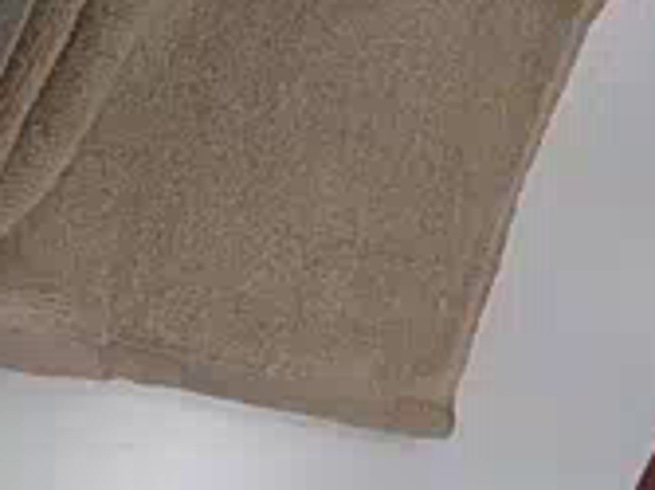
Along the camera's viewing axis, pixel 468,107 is 0.352 meters out.
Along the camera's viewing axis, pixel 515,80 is 0.364 meters out.
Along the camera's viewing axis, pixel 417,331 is 0.368 meters out.
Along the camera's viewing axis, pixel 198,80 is 0.285 meters out.
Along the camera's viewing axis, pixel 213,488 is 0.333 meters out.
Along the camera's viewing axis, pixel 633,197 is 0.453 meters out.
